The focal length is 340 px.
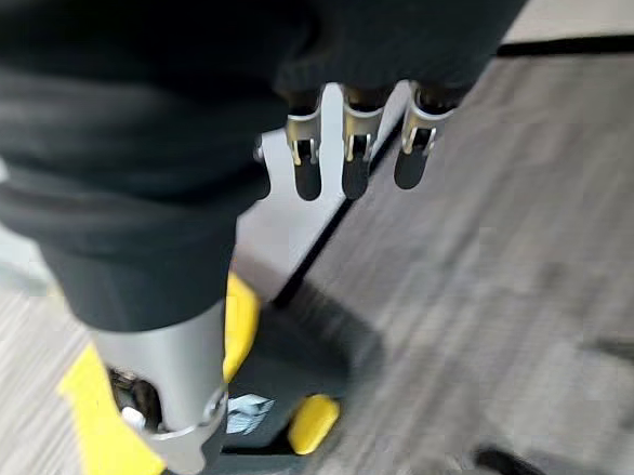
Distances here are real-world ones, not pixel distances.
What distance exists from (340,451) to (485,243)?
0.56 metres

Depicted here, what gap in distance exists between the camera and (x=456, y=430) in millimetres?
645

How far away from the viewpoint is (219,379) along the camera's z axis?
0.07 m

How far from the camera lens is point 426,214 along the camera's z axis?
0.91 meters

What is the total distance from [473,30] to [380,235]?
90.7cm

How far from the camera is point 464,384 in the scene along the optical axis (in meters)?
0.68

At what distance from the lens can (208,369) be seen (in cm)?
6.6

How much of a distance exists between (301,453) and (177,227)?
30.27 inches

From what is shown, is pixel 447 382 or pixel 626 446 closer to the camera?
pixel 626 446

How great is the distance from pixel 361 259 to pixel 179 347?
2.965 ft

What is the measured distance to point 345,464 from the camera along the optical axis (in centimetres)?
70.4

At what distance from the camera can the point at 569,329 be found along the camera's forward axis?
0.65 meters

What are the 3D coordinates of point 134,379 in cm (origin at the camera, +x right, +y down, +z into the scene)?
(-3.4, 2.7, 6.0)

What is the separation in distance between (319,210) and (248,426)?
1.998 feet

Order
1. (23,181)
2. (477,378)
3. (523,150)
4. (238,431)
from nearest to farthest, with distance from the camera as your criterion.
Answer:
(23,181), (238,431), (477,378), (523,150)

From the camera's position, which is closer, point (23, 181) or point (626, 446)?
point (23, 181)

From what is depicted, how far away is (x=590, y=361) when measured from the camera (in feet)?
1.99

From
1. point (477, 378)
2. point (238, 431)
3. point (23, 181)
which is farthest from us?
point (477, 378)

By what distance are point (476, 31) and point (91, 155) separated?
0.211ft

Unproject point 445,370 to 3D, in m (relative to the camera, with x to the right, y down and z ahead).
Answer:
(0.261, 0.273, 0.707)

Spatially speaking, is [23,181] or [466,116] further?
[466,116]

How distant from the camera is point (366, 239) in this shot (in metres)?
0.97

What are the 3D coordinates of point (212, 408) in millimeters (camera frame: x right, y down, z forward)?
(-23, 37, 71)
